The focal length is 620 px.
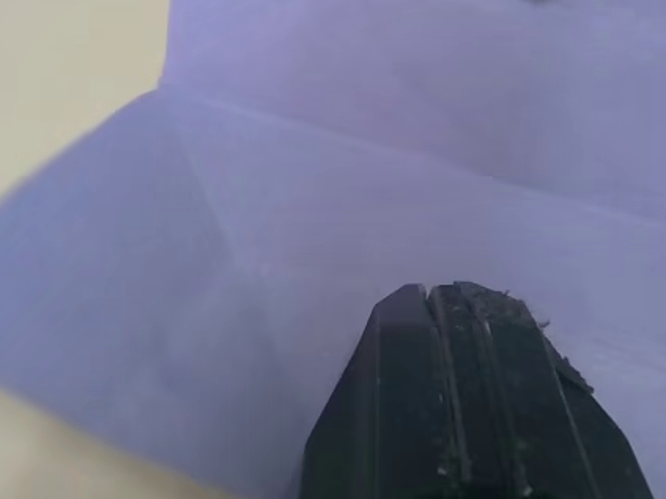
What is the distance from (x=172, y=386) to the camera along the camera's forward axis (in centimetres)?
8.9

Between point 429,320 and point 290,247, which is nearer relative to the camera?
point 429,320

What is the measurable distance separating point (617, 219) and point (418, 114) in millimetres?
41

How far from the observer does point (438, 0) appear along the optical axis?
119 mm

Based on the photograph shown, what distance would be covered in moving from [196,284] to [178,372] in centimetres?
1.5

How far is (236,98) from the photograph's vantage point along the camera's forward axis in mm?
117

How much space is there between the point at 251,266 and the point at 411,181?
0.03m

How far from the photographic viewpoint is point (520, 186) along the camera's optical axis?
0.11 metres

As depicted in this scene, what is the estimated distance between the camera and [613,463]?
5.8 cm

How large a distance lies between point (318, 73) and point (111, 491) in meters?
0.08

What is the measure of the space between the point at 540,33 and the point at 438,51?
0.02 meters

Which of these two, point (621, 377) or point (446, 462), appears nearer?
point (446, 462)

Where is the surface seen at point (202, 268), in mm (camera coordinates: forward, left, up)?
(101, 21, -3)

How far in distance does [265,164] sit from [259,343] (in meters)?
0.03

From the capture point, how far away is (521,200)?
0.11 metres

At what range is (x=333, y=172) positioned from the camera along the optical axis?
11.1 cm

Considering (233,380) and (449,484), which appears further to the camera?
(233,380)

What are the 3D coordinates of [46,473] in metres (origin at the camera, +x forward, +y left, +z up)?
(0.090, 0.040, -0.031)

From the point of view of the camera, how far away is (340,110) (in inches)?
4.54

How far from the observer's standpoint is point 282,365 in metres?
0.09

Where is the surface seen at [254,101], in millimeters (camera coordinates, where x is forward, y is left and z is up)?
(117, 14, 27)
